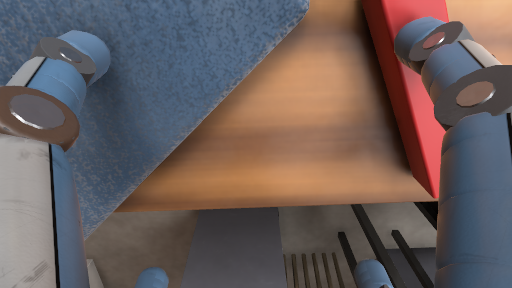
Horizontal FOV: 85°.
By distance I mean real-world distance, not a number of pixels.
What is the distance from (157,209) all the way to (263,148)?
0.098 meters

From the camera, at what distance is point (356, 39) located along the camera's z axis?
0.165m

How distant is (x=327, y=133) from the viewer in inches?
7.55

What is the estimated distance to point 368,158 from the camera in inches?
7.91

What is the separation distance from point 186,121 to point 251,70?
0.048 metres

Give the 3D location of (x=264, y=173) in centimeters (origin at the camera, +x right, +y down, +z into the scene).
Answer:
(0.6, 2.2, 20.5)

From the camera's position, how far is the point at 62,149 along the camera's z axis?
0.241ft

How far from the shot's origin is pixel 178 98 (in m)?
0.157

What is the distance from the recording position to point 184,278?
0.947 metres

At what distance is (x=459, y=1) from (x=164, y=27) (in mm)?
162

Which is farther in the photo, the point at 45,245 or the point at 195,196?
the point at 195,196

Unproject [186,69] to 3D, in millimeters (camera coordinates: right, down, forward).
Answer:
(-37, -40, 150)

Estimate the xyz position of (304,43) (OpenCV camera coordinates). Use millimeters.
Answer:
(29, -59, 166)

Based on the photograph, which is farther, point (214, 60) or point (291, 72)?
point (291, 72)

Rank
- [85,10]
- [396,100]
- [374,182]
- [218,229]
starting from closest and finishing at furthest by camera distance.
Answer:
1. [85,10]
2. [396,100]
3. [374,182]
4. [218,229]

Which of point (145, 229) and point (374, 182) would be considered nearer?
point (374, 182)

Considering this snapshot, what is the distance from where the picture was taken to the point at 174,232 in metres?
1.346

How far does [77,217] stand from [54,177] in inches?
0.42

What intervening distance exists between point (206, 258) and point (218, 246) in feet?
0.219

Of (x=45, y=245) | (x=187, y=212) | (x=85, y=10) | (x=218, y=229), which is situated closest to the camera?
(x=45, y=245)

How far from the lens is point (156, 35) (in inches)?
5.60

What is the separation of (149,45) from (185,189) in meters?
0.108

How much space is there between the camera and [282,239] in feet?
4.510
